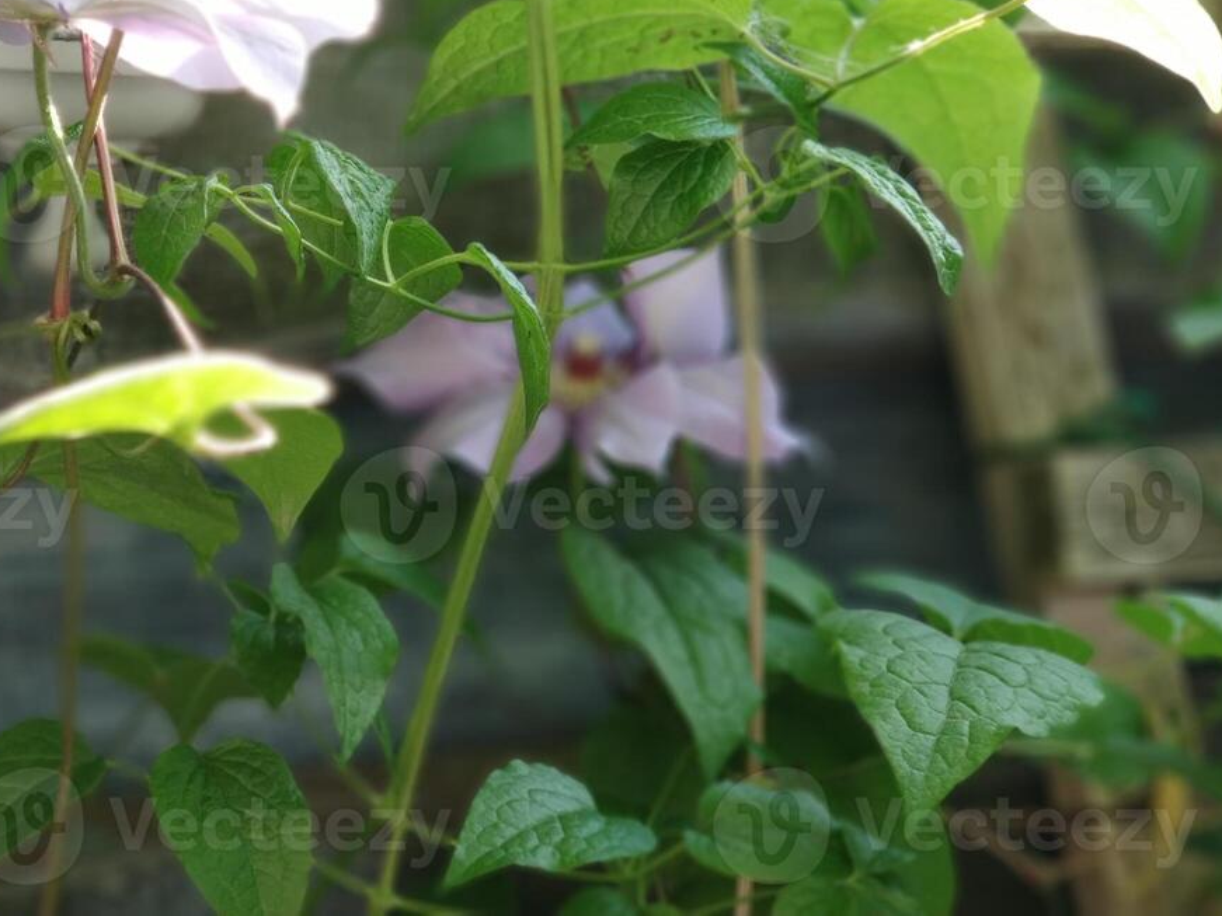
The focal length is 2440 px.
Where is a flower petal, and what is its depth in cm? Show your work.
Position in the image: (205, 45)
Opposite edges: (83, 9), (302, 75)
Apparent size = √((302 - 83)² + (75 - 9)²) = 229 px
True size ≈ 3.9 cm
Distance from the camera = focal length × true size / apparent size = 2440 × 3.9 / 229 = 41.6 cm
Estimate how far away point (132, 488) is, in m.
0.455
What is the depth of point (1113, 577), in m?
0.679
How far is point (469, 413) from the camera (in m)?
0.589
